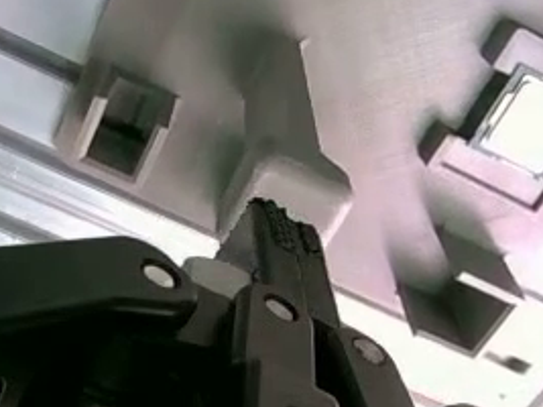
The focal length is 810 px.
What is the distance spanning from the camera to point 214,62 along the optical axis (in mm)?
340

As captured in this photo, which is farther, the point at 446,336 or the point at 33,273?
the point at 446,336

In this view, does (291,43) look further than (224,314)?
Yes

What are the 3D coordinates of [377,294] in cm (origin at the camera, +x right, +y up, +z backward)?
(5.1, -4.4, -39.0)

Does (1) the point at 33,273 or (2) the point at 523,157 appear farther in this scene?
(2) the point at 523,157

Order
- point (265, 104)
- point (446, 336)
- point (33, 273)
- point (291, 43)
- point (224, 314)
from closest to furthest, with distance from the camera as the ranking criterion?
1. point (33, 273)
2. point (224, 314)
3. point (265, 104)
4. point (291, 43)
5. point (446, 336)

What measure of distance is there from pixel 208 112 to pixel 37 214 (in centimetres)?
9.6

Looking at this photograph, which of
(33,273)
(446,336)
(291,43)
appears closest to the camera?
(33,273)

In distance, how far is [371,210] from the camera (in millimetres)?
370

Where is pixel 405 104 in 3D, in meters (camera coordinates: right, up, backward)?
(0.056, 0.040, -0.350)

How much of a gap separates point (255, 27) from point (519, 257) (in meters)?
0.163

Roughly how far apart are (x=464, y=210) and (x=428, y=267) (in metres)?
0.032

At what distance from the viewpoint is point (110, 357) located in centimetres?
10.9

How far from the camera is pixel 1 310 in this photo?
9.1cm

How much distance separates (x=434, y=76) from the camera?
1.132ft

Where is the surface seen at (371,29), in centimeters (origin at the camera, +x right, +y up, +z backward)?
(3.9, 6.8, -33.6)

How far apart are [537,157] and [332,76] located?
3.62 inches

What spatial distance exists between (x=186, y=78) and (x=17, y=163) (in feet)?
0.289

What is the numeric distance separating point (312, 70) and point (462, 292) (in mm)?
127

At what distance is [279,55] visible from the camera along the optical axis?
32.2 cm

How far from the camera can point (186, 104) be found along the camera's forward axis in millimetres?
347

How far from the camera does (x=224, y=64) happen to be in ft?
1.116

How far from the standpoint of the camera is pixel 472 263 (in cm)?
35.5
